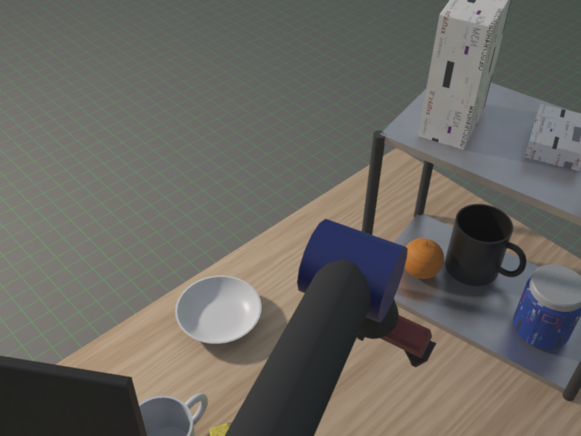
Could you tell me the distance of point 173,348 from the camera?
3.327 ft

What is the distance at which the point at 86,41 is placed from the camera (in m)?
2.837

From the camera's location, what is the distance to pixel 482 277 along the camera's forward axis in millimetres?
1080

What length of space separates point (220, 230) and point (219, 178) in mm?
239

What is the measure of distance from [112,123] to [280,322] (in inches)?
62.76

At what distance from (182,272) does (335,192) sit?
807 mm

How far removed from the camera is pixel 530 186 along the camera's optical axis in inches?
32.38

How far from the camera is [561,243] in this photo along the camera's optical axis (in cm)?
204.4

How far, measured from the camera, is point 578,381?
0.925 m

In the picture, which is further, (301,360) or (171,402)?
(171,402)

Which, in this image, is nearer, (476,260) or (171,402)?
(171,402)

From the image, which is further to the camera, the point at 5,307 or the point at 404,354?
the point at 5,307

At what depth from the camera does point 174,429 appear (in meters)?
0.916

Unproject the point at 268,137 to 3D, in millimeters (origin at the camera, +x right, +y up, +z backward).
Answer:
(-77, 279, -2392)

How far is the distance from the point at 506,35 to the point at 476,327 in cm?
220.1

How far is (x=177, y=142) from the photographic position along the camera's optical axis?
236.8 centimetres

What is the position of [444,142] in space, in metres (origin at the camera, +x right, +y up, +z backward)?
(0.196, 0.096, -0.875)
